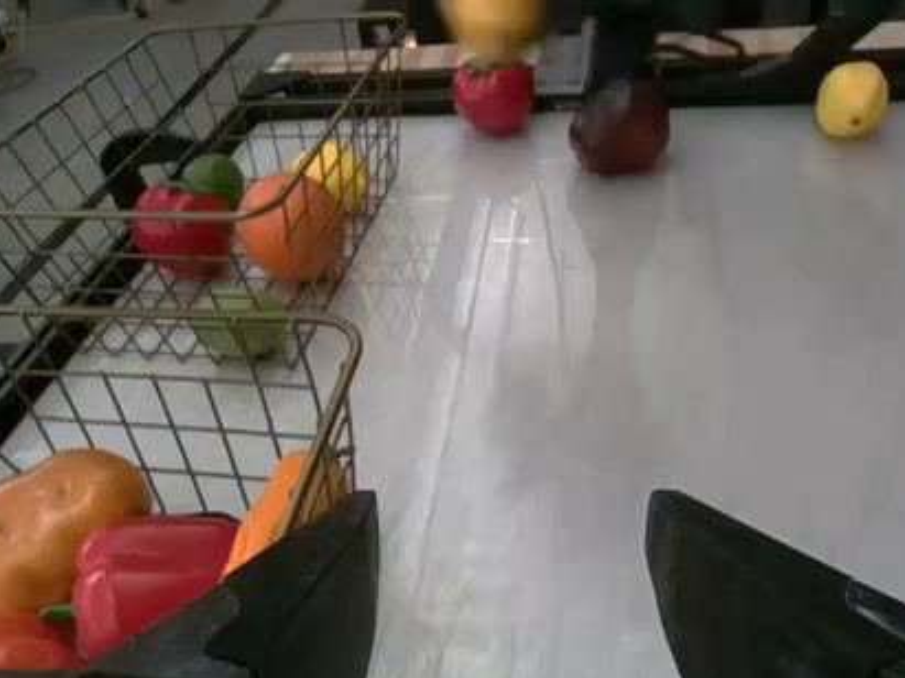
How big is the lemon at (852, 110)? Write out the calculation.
Physical size: about 5.9 cm
Edges: (852, 62), (852, 137)
Apparent size = 137 - 62 = 75 px
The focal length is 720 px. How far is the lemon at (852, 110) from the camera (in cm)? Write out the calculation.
Depth = focal length * physical size / apparent size = 720 * 5.9 / 75 = 56.6 cm
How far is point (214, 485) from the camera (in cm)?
38.9
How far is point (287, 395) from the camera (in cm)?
43.5
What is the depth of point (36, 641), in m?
0.265
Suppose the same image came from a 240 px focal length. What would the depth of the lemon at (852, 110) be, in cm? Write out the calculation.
Depth = focal length * physical size / apparent size = 240 * 5.9 / 75 = 18.9 cm
